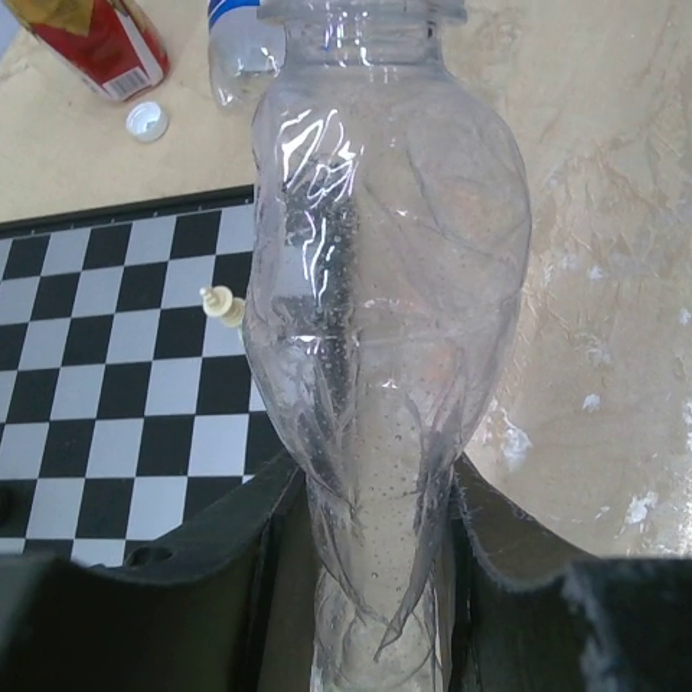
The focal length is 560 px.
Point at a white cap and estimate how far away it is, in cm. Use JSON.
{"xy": [146, 123], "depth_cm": 44.3}
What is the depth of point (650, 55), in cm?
36.4
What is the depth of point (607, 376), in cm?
30.6
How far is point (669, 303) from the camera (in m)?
0.311
